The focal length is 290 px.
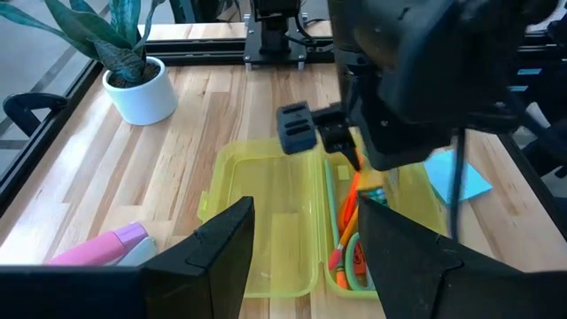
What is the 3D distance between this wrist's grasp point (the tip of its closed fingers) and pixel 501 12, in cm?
12.7

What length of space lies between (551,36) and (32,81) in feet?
8.771

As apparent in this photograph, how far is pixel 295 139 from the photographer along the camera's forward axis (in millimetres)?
282

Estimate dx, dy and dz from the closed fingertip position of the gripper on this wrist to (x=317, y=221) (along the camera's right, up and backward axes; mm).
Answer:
(31, -56, -256)

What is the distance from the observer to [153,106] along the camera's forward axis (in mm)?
469

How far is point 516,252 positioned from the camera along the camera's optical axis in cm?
33.3

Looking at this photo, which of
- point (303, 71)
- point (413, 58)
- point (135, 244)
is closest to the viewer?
point (413, 58)

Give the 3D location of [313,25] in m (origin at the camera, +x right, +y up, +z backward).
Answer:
(0.065, 0.322, -0.673)

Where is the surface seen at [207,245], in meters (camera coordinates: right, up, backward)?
(-0.018, -0.020, -0.067)

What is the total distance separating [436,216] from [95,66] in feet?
2.210

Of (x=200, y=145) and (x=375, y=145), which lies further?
(x=200, y=145)

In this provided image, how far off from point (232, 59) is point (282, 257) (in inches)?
16.67

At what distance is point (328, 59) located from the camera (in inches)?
23.16

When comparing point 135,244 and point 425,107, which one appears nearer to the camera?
point 425,107

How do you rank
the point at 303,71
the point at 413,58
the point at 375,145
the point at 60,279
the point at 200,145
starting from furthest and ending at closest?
the point at 303,71 > the point at 200,145 > the point at 375,145 > the point at 413,58 > the point at 60,279

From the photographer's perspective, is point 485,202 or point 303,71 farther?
point 303,71

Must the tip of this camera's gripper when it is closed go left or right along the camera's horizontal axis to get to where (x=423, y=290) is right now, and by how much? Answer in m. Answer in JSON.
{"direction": "right", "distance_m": 0.022}

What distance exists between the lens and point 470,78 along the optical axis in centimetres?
15.4

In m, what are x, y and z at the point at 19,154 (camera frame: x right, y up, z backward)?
(-0.402, 0.011, -0.428)

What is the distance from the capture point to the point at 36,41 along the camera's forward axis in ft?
7.495

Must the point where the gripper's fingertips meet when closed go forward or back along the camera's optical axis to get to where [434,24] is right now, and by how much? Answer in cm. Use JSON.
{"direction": "forward", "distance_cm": 3.0}

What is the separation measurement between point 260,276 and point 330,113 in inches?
7.73

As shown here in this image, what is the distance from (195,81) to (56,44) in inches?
97.56

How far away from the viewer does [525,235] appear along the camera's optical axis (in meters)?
0.347

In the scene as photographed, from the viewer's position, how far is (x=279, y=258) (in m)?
0.337

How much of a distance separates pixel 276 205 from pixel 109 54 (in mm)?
299

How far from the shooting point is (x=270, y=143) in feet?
1.475
